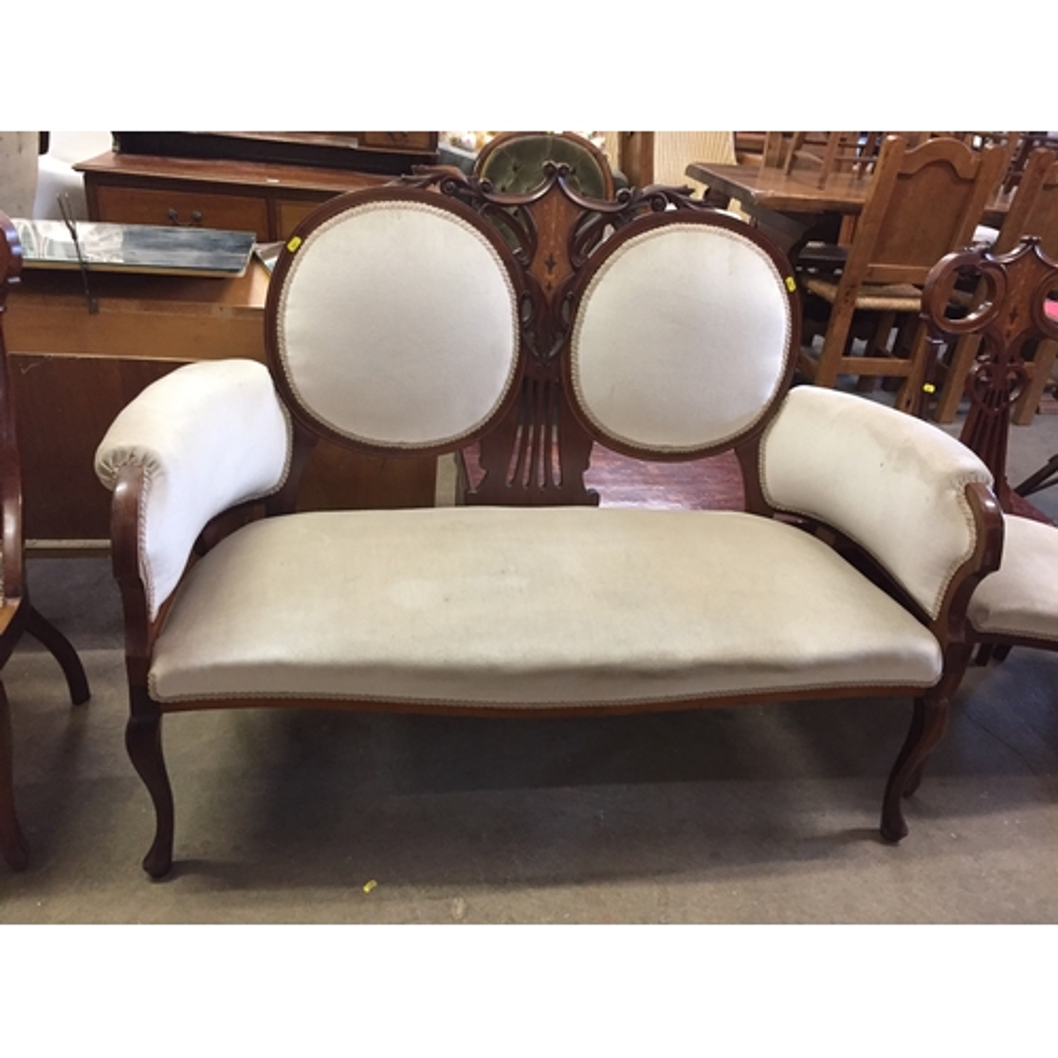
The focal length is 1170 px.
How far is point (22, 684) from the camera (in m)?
1.852
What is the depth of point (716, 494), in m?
2.234
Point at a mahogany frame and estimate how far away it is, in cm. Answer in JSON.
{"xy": [506, 445], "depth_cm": 183.4}
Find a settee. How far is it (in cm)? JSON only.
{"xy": [530, 525], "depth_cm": 173.0}
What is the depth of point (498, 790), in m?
1.755
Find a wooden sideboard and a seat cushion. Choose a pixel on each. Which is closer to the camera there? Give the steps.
Wooden sideboard: at (214, 191), depth ≈ 280.8 cm
Seat cushion: at (532, 610), depth ≈ 155.3 cm
Comparison: 155.3 < 280.8
Closer: seat cushion
